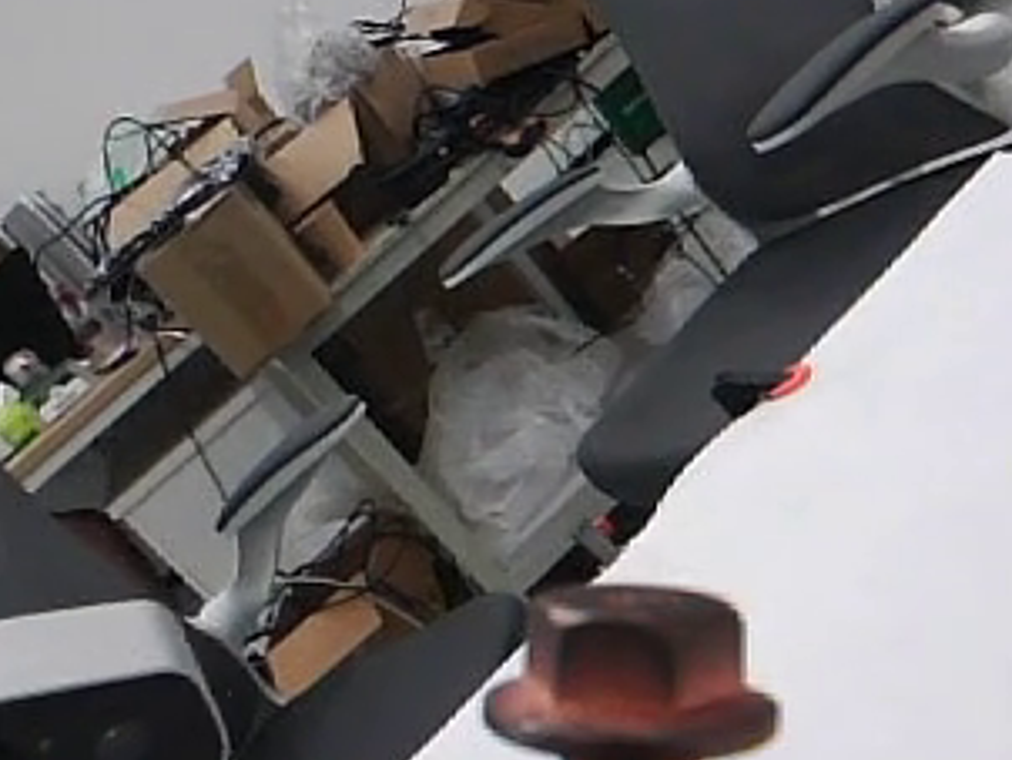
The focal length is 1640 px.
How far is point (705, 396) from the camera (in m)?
1.768
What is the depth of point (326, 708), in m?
1.800
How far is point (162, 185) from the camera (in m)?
2.984
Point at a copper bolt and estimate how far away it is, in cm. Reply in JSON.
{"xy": [628, 691], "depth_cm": 10.1}
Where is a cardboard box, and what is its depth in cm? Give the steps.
Pixel: (236, 272)
Edges: (189, 229), (296, 336)
Size in pixels = sqrt((296 - 189)^2 + (336 - 229)^2) = 151 px
Physical size ≈ 21.1 cm
Distance = focal length * physical size / size in pixels = 1640 * 21.1 / 151 = 229.2 cm
